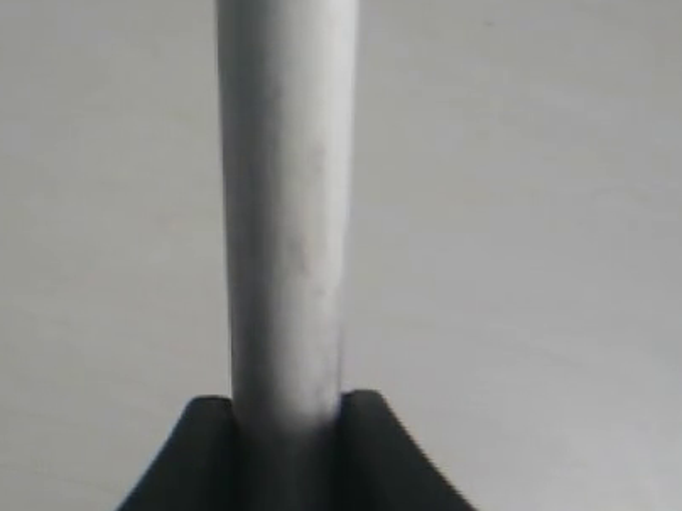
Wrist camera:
Distance from camera to pixel (574, 270): does it exceed 20 centimeters? Write 1 for yes and 0 for no.
Answer:
1
From the camera's point of view, which is nearer: pixel (681, 489) or pixel (330, 489)?
Answer:
Pixel (330, 489)
dist pixel (330, 489) to pixel (574, 270)?
Answer:
30.5 centimeters
